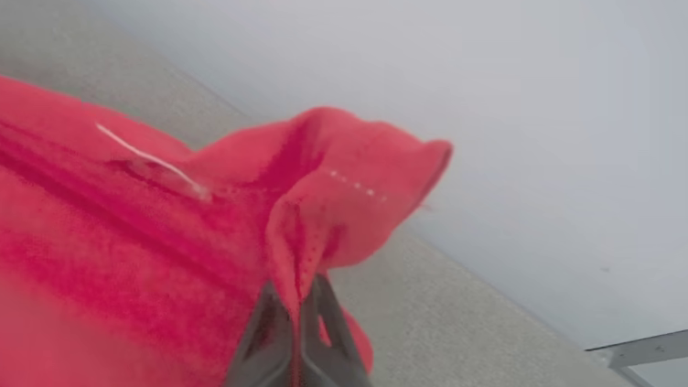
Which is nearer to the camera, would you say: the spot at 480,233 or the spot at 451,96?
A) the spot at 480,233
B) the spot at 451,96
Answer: B)
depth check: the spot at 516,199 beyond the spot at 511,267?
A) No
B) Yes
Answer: A)
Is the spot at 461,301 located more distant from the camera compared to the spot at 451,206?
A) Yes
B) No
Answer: B)
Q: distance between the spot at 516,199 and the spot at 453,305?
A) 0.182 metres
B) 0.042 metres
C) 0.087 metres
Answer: A)
